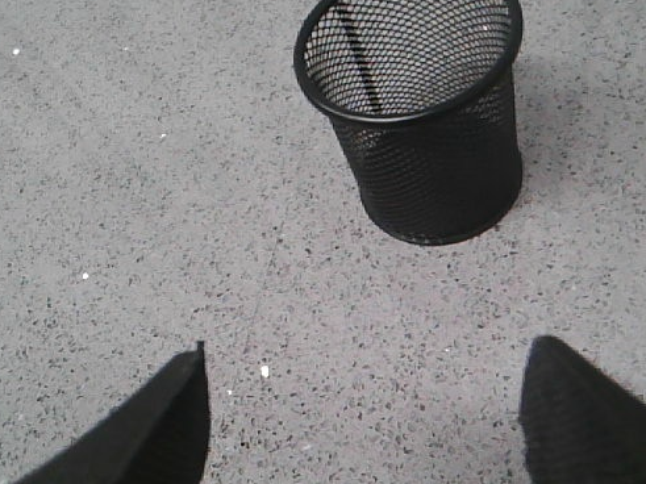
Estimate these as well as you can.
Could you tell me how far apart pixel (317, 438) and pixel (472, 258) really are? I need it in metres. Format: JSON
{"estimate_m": 0.104}
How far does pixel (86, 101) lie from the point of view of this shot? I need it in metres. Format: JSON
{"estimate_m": 0.432}
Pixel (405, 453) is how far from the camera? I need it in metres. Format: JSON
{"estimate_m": 0.258}
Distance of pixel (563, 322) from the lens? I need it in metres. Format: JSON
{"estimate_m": 0.264}
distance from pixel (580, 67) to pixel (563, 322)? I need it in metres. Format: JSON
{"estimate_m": 0.145}
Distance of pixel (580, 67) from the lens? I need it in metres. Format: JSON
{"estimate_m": 0.329}
